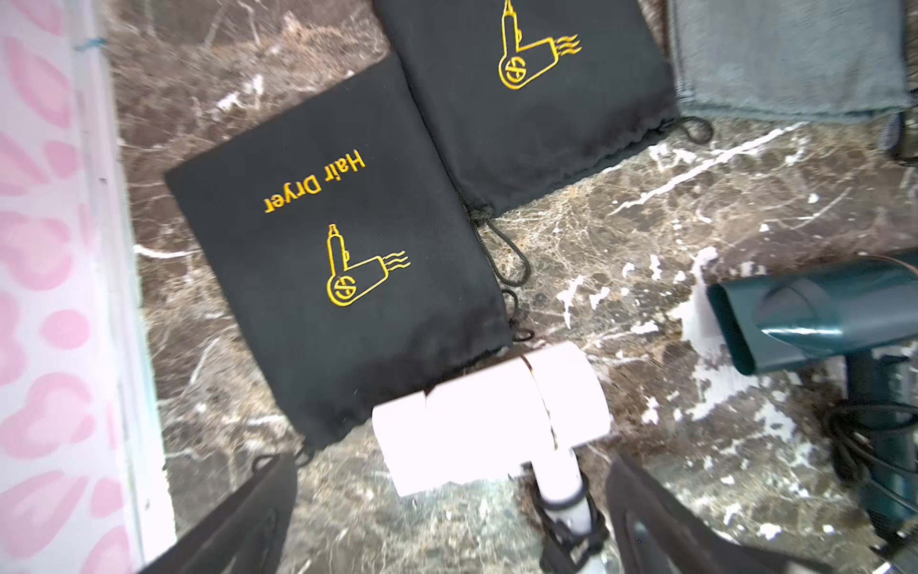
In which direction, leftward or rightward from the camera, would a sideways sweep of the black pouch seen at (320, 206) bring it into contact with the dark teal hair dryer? Rightward
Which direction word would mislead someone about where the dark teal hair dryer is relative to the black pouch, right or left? Left
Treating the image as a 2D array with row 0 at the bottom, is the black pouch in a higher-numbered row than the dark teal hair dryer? Yes
